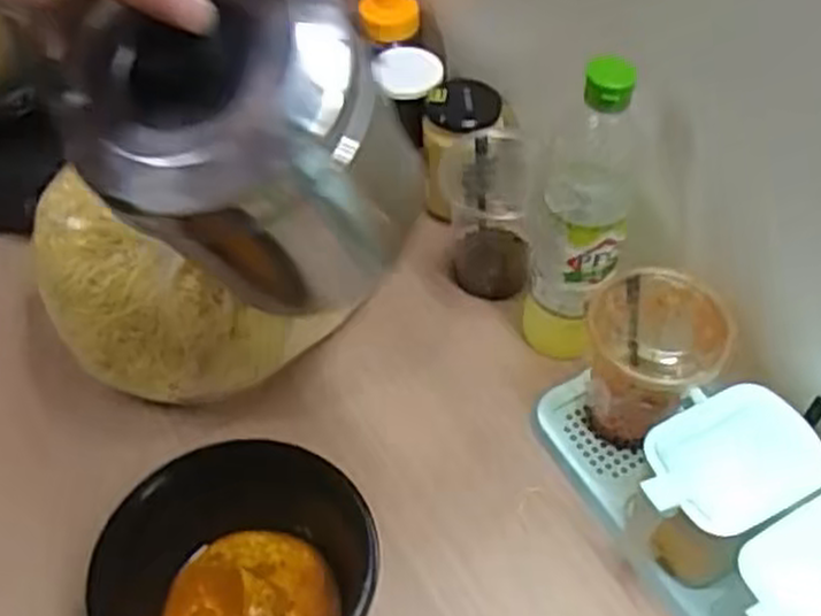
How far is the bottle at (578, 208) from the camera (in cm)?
64.0
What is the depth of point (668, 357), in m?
0.606
